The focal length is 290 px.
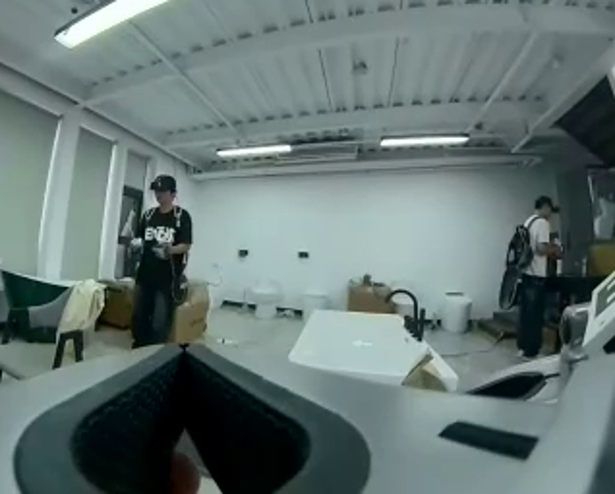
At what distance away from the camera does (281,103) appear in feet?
11.27

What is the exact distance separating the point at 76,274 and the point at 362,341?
3322mm

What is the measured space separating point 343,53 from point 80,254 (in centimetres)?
381.2

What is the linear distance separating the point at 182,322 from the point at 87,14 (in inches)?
112.79

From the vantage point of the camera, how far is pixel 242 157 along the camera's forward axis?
199.04 inches

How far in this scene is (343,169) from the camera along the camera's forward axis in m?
4.90

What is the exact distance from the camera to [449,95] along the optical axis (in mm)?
3381

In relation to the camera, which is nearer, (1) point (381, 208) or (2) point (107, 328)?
(2) point (107, 328)

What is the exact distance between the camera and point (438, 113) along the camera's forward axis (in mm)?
3585

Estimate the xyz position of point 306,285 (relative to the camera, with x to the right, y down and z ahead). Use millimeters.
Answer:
(-5, 668, 5261)

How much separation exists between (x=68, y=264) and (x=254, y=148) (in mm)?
3104

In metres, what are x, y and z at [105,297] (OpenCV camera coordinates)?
(-2.293, 0.687, 2.875)

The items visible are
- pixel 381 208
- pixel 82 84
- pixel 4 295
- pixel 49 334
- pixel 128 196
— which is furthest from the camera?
pixel 381 208

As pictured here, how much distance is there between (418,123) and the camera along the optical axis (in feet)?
12.32

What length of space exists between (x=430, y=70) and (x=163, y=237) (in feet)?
10.15

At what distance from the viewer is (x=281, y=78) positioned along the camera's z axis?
286.5 cm

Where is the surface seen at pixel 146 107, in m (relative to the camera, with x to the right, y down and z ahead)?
(-2.013, -1.844, 3.117)

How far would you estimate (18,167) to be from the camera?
1912 mm

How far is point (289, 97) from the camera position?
3293mm

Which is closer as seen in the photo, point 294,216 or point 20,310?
point 20,310

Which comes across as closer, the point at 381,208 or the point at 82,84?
the point at 82,84

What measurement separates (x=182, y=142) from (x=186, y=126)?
28.8 cm

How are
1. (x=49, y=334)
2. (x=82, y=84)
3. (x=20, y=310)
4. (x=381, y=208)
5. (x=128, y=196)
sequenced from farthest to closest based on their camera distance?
(x=381, y=208), (x=128, y=196), (x=82, y=84), (x=49, y=334), (x=20, y=310)
